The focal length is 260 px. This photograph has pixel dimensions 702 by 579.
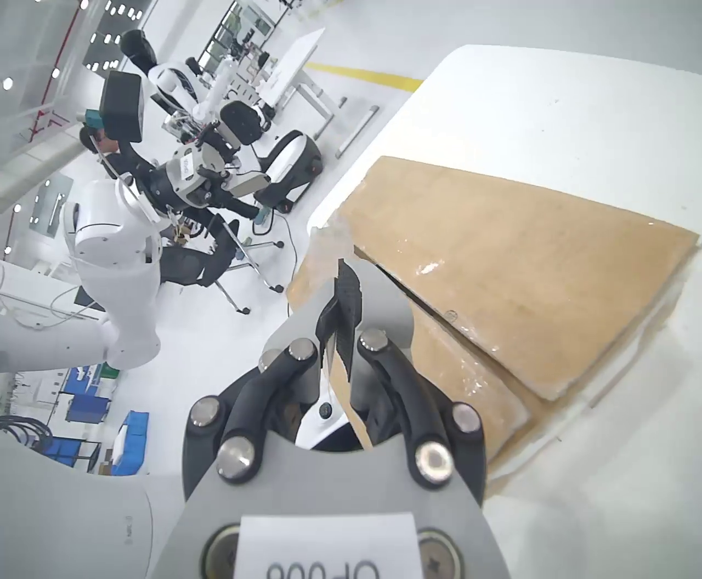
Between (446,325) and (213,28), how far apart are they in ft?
23.52

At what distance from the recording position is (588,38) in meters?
0.95

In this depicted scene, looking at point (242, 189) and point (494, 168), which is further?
point (494, 168)

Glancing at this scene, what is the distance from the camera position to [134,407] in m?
3.46

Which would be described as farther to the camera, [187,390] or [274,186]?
[187,390]

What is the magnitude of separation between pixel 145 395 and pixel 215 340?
6.046 ft

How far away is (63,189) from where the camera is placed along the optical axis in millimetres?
4922

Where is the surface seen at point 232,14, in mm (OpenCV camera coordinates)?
(-2013, -5072, 4573)

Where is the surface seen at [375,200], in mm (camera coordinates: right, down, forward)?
(41, -97, 310)

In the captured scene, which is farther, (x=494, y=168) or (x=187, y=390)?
(x=187, y=390)

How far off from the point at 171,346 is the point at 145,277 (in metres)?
3.55

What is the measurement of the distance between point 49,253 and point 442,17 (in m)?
7.05

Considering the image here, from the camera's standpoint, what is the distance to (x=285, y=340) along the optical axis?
0.09 meters

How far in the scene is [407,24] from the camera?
2.15m

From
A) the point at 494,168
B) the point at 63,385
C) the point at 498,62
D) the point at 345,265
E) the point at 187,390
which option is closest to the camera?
the point at 345,265

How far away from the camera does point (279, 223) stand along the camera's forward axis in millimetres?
2370

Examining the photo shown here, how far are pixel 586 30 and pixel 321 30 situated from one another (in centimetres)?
142.7

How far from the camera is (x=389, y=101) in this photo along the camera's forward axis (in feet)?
6.20

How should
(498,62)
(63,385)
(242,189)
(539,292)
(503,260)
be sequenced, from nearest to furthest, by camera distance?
(539,292) < (503,260) < (242,189) < (498,62) < (63,385)

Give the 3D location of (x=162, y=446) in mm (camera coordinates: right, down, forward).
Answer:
(-1710, 1583, 2455)

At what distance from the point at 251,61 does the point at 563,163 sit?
516.4 centimetres

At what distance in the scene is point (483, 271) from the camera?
0.607 feet

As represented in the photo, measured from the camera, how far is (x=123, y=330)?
443mm
